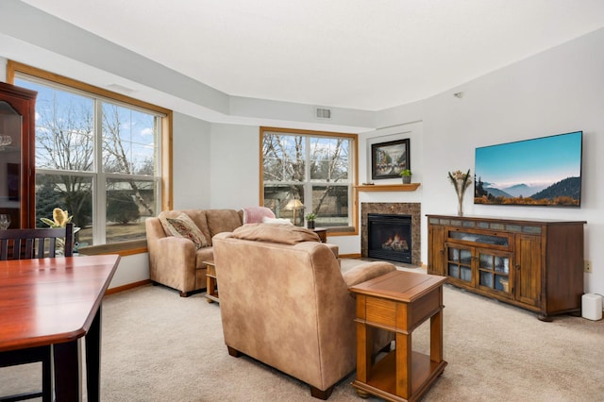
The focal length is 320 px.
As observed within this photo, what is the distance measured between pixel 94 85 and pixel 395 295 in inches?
153

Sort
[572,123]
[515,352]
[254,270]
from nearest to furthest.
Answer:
[254,270], [515,352], [572,123]

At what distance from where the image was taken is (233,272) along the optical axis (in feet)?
6.77

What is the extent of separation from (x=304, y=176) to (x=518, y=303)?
3.76m

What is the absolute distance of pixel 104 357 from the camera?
2.26 meters

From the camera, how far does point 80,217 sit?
3.65 meters

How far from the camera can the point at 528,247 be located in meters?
3.09

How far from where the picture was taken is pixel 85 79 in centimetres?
338

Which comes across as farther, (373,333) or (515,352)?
(515,352)

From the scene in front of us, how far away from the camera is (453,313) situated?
3.12 meters

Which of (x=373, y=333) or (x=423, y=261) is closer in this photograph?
(x=373, y=333)

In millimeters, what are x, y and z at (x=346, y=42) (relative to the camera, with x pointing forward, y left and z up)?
(3262, -455, 1604)

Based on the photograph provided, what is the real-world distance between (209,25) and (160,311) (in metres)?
2.77

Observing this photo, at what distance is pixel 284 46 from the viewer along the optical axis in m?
3.35

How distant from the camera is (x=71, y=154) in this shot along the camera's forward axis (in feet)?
11.6

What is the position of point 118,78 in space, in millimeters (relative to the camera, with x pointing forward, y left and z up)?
(3355, 1917, 1276)

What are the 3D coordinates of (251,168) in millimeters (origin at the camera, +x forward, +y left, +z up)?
(5469, 859, 554)

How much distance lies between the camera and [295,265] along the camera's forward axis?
1697mm

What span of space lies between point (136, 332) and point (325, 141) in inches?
176

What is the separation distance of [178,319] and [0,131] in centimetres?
204

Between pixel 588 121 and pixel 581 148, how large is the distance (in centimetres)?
28

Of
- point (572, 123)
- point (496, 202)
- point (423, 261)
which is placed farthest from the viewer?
point (423, 261)

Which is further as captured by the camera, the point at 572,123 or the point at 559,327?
the point at 572,123
